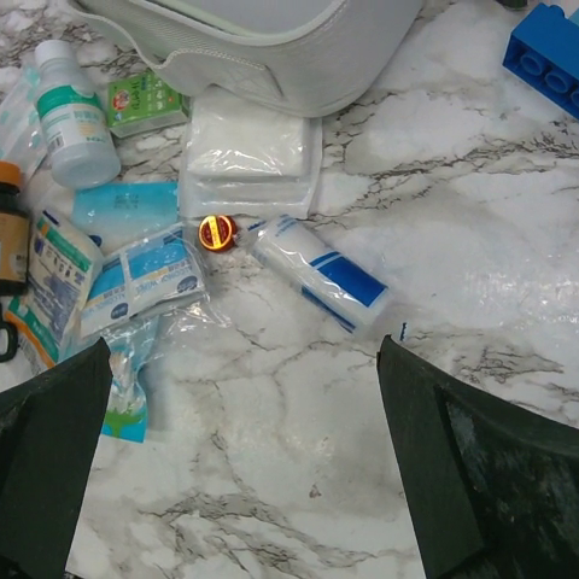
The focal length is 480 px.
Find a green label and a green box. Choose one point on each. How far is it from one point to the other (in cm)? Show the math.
Green label: at (64, 95), depth ~ 31.3 cm
Green box: at (142, 103), depth ~ 32.2 cm
Gap in the image plane ~ 5.0 cm
Depth gap = 32.2 - 31.3 = 0.9 cm
Distance = sqrt(gap in the image plane**2 + depth gap**2) = sqrt(5.0**2 + 0.9**2) = 5.1 cm
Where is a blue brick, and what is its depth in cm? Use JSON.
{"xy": [563, 60], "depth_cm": 22.5}
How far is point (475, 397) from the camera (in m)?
0.097
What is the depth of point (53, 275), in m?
0.332
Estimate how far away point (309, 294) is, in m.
0.268
